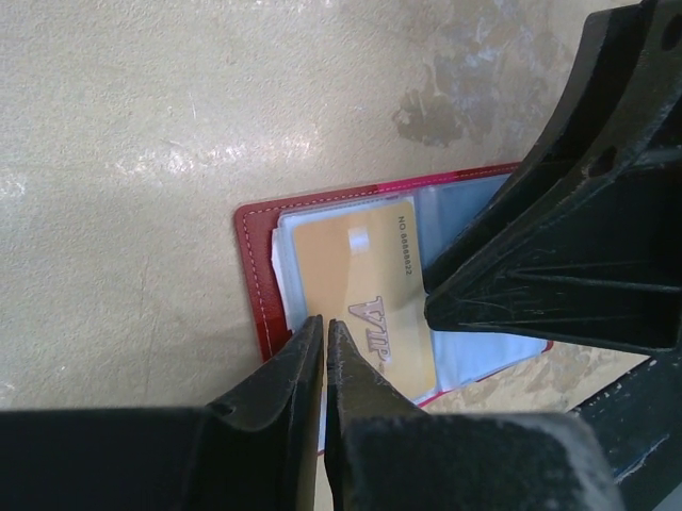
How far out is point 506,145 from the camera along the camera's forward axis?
206mm

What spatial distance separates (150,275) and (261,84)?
76 mm

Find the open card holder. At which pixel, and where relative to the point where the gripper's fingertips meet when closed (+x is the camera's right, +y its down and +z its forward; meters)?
(257, 267), offset (-0.025, -0.021, 0.002)

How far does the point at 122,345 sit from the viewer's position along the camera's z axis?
13.3 centimetres

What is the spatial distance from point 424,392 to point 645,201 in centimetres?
11.5

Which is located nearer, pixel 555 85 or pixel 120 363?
pixel 120 363

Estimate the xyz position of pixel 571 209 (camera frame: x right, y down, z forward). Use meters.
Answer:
(0.068, -0.015, 0.126)

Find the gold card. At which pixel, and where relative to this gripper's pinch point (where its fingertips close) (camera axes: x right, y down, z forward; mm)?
(357, 289), offset (12, -12, 20)

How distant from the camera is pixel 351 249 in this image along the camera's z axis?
6.52 inches

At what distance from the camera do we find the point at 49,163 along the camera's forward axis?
119 millimetres

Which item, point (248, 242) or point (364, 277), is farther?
point (364, 277)

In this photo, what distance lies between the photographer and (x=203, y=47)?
0.445 feet

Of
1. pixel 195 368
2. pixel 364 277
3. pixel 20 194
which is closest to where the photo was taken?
pixel 20 194

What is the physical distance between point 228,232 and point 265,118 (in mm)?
43

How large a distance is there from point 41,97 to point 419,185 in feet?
0.442

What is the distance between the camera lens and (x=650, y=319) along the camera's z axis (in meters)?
0.136

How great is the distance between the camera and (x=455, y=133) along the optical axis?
0.622ft

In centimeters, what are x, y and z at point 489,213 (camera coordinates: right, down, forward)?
(5.5, -1.8, 16.0)

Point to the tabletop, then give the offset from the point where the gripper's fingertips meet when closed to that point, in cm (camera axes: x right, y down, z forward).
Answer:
(161, 128), offset (-5.2, -6.6, -1.6)

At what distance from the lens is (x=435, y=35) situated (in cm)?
17.9
